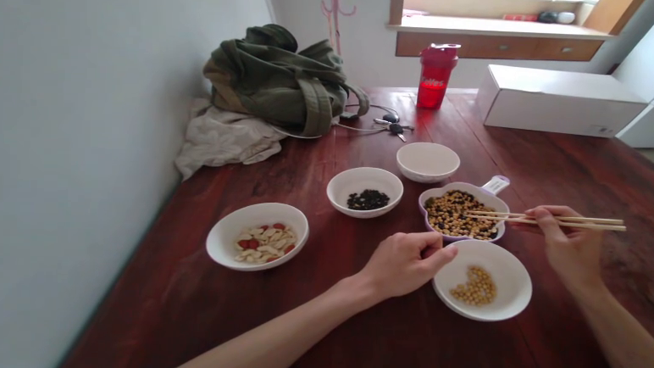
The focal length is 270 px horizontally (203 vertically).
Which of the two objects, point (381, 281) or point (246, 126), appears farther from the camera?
point (246, 126)

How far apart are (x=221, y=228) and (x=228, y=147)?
0.23 metres

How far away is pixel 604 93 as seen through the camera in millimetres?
495

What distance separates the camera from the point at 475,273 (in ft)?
1.10

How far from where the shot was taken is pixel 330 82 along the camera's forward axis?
0.65m

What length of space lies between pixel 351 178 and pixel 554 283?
0.36 m

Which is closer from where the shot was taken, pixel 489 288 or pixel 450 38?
pixel 489 288

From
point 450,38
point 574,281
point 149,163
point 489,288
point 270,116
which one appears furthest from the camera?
point 450,38

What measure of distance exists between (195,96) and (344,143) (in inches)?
13.00

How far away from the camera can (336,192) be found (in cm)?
44.7

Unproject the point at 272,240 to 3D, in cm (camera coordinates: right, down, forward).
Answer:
(-7.2, 10.5, 41.3)

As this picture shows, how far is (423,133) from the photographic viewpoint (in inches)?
24.52

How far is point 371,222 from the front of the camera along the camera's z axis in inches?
16.95

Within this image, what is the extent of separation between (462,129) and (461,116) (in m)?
0.09

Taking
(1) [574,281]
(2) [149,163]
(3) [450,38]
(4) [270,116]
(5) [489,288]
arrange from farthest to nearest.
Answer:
(3) [450,38] > (4) [270,116] > (2) [149,163] > (5) [489,288] > (1) [574,281]

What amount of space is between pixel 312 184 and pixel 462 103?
583 mm

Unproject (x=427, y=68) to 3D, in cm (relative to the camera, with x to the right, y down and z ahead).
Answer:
(24.4, -38.1, 61.2)

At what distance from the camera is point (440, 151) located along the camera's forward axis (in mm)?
470

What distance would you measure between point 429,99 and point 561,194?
1.499 feet

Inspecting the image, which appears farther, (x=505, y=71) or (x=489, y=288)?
(x=505, y=71)

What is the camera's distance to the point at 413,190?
48.4cm

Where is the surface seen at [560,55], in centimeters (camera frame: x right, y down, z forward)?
(177.1, -132.1, 165.2)

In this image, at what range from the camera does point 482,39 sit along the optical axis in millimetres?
1485
